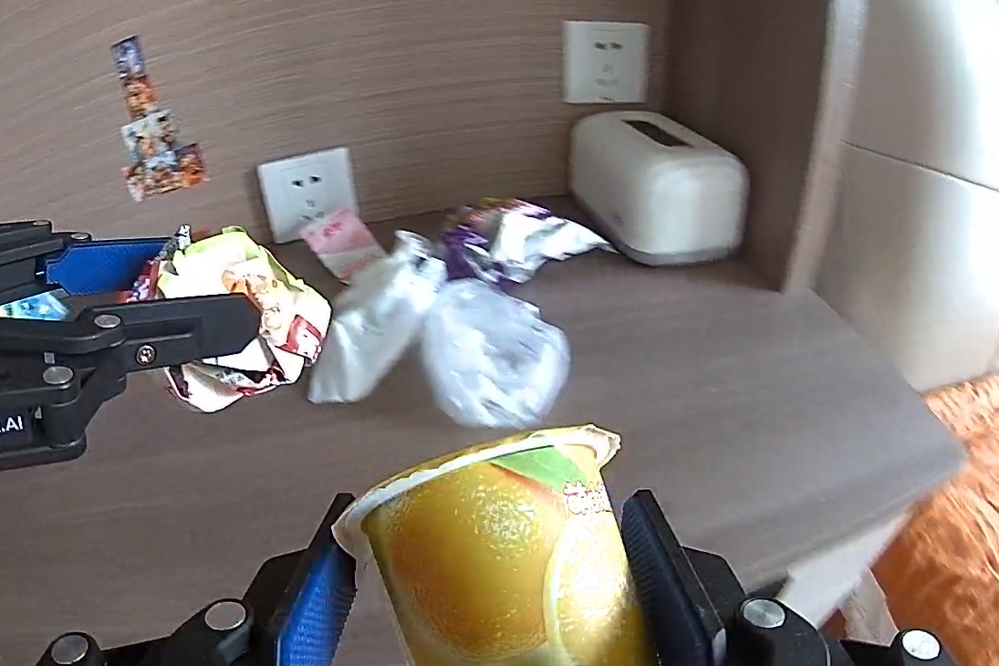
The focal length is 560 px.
What's the range from the camera to the white plastic bag at pixel (494, 361)?
Options: 10 cm | 17 cm | 31 cm | 5 cm
Answer: 31 cm
Looking at the white plastic bag at pixel (494, 361), how wide is it?
Options: 5 cm | 3 cm | 8 cm
Answer: 8 cm
Need depth of the orange juice cup from the camera.
Options: 12 cm | 8 cm
Answer: 8 cm
